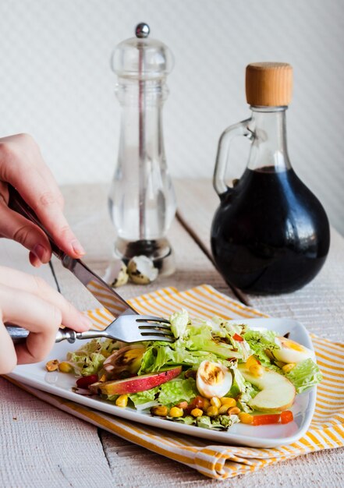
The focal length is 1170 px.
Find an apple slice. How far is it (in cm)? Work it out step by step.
Pixel: (135, 383)
Edges: (92, 391), (181, 372)
Span in the image = sqrt((181 - 92)^2 + (391 - 372)^2) = 91 px
True span ≈ 6.5 cm
Depth = focal length * true span / span in the image = 1170 * 6.5 / 91 = 83.6 cm
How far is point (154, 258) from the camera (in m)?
1.159
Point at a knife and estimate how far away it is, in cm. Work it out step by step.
Pixel: (72, 265)
Edges: (8, 184), (119, 313)
Span in the image = sqrt((119 - 8)^2 + (313 - 184)^2) = 170 px
True span ≈ 13.7 cm
Depth = focal length * true span / span in the image = 1170 * 13.7 / 170 = 94.3 cm
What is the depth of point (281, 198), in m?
1.068
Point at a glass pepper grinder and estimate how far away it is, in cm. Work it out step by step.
Pixel: (141, 152)
Edges: (141, 23), (160, 274)
Span in the image = sqrt((160 - 141)^2 + (274 - 23)^2) = 252 px
True span ≈ 24.8 cm
Depth = focal length * true span / span in the image = 1170 * 24.8 / 252 = 115.1 cm
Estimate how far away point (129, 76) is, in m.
1.147
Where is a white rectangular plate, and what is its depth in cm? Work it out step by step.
Pixel: (221, 437)
Edges: (11, 376), (313, 411)
Span in the image = sqrt((313 - 11)^2 + (411 - 376)^2) = 304 px
True span ≈ 21.6 cm
Depth = focal length * true span / span in the image = 1170 * 21.6 / 304 = 83.1 cm
